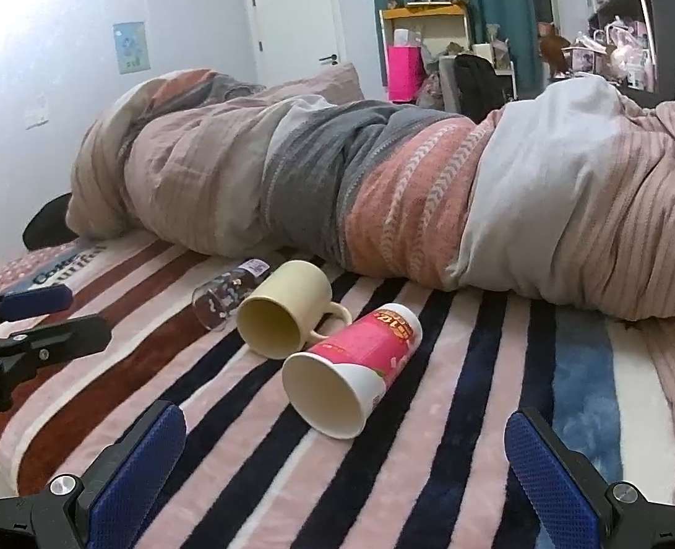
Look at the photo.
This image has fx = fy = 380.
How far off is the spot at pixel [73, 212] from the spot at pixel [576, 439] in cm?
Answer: about 102.9 centimetres
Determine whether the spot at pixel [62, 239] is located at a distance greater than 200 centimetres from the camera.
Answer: nope
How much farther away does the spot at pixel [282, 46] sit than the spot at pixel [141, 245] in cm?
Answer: about 229.5 centimetres
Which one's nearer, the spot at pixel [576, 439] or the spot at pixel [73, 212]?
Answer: the spot at pixel [576, 439]
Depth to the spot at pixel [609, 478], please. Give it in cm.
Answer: about 20.3 centimetres
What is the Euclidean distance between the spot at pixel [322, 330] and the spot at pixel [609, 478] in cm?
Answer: about 33.8 centimetres
